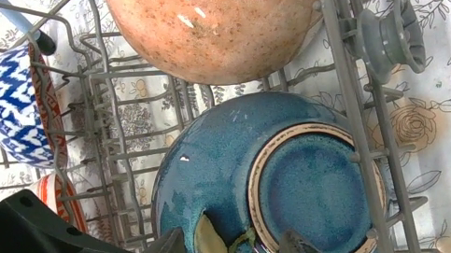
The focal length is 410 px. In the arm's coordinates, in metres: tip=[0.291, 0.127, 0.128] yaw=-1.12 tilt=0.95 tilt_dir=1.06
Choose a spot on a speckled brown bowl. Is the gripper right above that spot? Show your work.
Speckled brown bowl: pixel (207, 6)
Going straight down, the gripper lands at: (256, 228)
Gap right in the image ≈ -0.033 m
Gap up in the image ≈ 0.093 m
Image right, in the arm's axes = (cos(yaw), sin(yaw)) = (cos(-1.12), sin(-1.12)) = (0.436, -0.900)
Image up, in the arm's axes = (-sin(yaw), cos(yaw)) = (0.900, 0.436)
Move = gap right × image right + gap up × image up = -0.033 × (0.436, -0.900) + 0.093 × (0.900, 0.436) = (0.069, 0.070) m
Goal = tip + move = (0.291, 0.127) + (0.069, 0.070) = (0.360, 0.197) m
Distance to move = √(0.069² + 0.070²) = 0.098 m
Lined up (within 0.02 m)? 0.098 ≥ 0.02, so no
